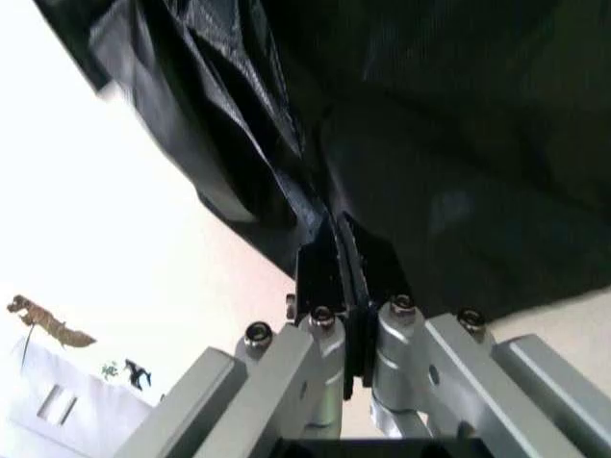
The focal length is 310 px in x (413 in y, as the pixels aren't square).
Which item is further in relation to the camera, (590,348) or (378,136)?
(590,348)

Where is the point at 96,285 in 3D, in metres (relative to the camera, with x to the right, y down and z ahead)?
(-0.309, 0.062, 0.457)

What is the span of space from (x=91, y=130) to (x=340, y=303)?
12.91 inches

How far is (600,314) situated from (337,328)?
0.36 meters

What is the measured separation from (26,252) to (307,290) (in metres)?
0.53

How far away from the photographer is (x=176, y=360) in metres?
0.53

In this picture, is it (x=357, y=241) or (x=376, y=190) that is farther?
(x=376, y=190)

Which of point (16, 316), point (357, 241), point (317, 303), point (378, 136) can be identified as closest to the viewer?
point (317, 303)

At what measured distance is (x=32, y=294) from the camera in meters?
0.51

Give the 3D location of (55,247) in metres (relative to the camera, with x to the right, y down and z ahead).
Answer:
(-0.349, 0.020, 0.429)

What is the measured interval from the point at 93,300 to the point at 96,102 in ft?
0.93

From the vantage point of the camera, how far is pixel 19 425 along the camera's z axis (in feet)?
2.84

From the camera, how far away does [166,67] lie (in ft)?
0.58

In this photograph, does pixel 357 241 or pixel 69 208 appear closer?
pixel 357 241

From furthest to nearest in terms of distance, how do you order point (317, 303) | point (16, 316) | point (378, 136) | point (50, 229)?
point (16, 316)
point (50, 229)
point (378, 136)
point (317, 303)

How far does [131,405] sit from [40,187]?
859 millimetres

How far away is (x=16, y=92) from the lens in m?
0.31

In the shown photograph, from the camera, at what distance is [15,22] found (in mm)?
271

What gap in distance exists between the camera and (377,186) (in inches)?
8.25

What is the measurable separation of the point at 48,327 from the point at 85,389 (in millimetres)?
187

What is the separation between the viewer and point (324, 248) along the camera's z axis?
0.12m

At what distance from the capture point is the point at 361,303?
0.10m

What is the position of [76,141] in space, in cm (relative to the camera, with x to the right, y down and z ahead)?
(-24.2, -6.9, 32.6)
